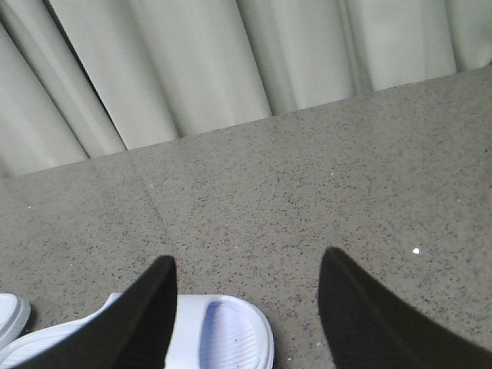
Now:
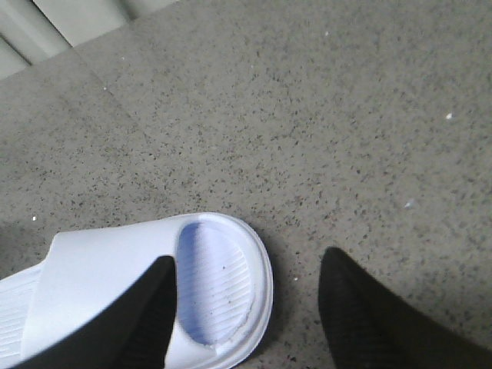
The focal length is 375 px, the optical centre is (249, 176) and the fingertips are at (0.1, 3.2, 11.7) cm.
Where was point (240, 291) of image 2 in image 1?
[247, 358]
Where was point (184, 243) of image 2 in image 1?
[207, 317]
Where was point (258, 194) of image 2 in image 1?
[267, 288]
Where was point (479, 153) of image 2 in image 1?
[434, 281]
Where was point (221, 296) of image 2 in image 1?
[231, 361]
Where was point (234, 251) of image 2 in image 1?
[246, 328]
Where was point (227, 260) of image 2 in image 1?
[239, 334]
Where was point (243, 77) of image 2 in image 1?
[265, 196]
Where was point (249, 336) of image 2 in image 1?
out of view
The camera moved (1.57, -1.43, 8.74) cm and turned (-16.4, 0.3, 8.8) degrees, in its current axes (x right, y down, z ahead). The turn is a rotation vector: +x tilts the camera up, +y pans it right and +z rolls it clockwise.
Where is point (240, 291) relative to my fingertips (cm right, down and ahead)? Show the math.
Same point in image 1: (247, 358)
Lens distortion: small
Without the rotation = (247, 358) rotated by (16.4, -0.3, -8.8) degrees = (263, 238)
Parallax in y = 238 - 291 = -53 px
Pixels from centre = 238 - 176 = 62 px
Depth = (focal length * move down - pixels from centre * move ahead) / parallax = (375 * (-1.43) - 62 * 8.74) / (-53) = (-536.25 - 541.88) / (-53) = -1078.13 / (-53) = 20.3 cm
Right of the camera = (x - centre x) * depth / focal length = (240 - 249) * 20.3 / 375 = -0.5 cm
Down from the camera = (y - centre y) * depth / focal length = (291 - 176) * 20.3 / 375 = 6.2 cm
Offset = (right, down, depth) - fingertips = (-0.5, 6.2, 20.3) - (0.1, 3.2, 11.7) = (-0.6, 3.0, 8.6) cm
Between the fingers? no
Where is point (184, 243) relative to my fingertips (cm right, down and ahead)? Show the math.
Same point in image 1: (207, 317)
Lens distortion: small
Without the rotation = (207, 317) rotated by (16.4, -0.3, -8.8) degrees = (220, 209)
Parallax in x = 220 - 184 = 36 px
Pixels from centre = 220 - 249 = -29 px
Depth = (focal length * move right - pixels from centre * move ahead) / parallax = (375 * 1.57 - (-29) * 8.74) / 36 = (588.75 - (-253.46)) / 36 = 842.21 / 36 = 23.4 cm
Right of the camera = (x - centre x) * depth / focal length = (184 - 249) * 23.4 / 375 = -4.1 cm
Down from the camera = (y - centre y) * depth / focal length = (243 - 176) * 23.4 / 375 = 4.2 cm
Offset = (right, down, depth) - fingertips = (-4.1, 4.2, 23.4) - (0.1, 3.2, 11.7) = (-4.2, 1.0, 11.7) cm
Between the fingers? no
